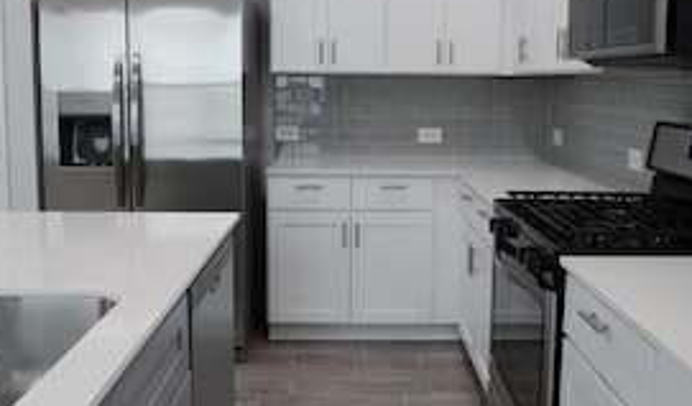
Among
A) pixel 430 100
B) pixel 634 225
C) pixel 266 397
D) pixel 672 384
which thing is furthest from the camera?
pixel 430 100

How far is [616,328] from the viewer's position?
4.93 ft

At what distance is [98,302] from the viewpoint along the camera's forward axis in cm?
153

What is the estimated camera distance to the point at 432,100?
3.99 meters

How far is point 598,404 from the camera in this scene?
161cm

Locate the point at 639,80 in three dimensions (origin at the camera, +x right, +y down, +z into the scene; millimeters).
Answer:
(1209, -511, 2807)

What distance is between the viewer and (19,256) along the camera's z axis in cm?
182

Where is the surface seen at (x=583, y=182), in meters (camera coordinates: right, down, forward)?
(1.09, -0.10, 3.17)

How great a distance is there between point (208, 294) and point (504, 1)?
241 centimetres

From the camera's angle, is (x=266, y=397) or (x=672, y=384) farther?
(x=266, y=397)

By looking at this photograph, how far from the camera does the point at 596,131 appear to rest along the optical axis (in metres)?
3.27

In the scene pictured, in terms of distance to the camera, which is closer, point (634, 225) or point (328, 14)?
point (634, 225)

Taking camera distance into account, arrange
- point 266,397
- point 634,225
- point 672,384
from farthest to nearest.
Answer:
point 266,397 → point 634,225 → point 672,384

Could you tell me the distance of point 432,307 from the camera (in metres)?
3.65

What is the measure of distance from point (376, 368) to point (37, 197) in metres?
1.87

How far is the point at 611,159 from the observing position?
3.08m

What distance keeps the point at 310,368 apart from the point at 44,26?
2056 millimetres

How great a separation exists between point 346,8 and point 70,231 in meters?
2.03

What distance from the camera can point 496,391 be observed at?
8.32 ft

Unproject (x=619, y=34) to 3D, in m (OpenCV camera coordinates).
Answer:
(0.79, -0.49, 1.95)

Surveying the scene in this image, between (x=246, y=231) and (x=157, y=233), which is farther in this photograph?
(x=246, y=231)

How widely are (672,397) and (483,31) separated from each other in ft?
8.70

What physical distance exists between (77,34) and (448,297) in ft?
7.35
